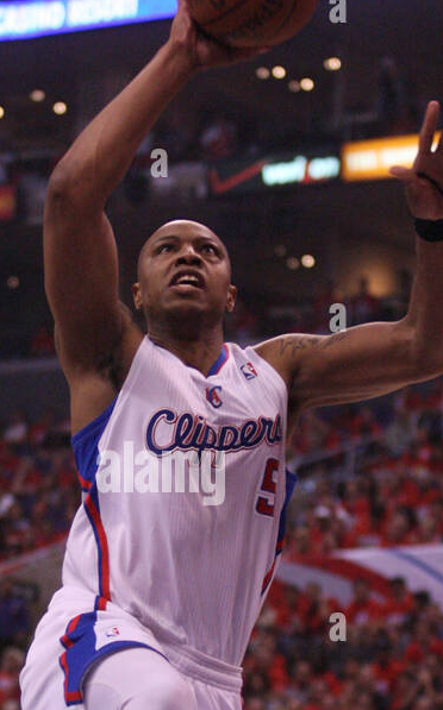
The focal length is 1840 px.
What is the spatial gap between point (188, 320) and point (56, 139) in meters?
27.7

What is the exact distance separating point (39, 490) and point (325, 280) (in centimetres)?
892

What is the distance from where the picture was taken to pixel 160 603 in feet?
13.6

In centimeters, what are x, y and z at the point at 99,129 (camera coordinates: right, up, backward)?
(-27, 49, -405)

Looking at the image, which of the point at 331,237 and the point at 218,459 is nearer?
the point at 218,459

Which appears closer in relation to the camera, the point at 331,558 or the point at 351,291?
the point at 331,558

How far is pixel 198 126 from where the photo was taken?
96.9 feet

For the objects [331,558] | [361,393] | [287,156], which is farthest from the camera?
[287,156]

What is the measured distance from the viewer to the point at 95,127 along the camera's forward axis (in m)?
4.05

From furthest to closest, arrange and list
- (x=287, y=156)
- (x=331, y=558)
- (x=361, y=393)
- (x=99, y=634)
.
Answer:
(x=287, y=156)
(x=331, y=558)
(x=361, y=393)
(x=99, y=634)

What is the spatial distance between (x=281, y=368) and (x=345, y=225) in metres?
25.0

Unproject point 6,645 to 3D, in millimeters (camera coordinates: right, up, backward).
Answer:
(-2128, -2870, -18031)

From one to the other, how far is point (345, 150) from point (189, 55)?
73.4 feet

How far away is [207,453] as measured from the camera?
4237 mm

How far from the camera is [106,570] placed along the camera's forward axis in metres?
4.18

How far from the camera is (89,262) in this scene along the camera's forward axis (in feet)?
13.4

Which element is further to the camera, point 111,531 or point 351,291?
point 351,291

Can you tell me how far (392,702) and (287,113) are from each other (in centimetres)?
1845

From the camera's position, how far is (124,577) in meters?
4.17

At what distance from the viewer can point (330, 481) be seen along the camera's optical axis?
21.0 metres

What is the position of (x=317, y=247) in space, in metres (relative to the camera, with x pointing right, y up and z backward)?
(1.53, 1.71, -29.91)

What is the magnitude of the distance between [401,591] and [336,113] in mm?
14063

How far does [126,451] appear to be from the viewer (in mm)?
4239
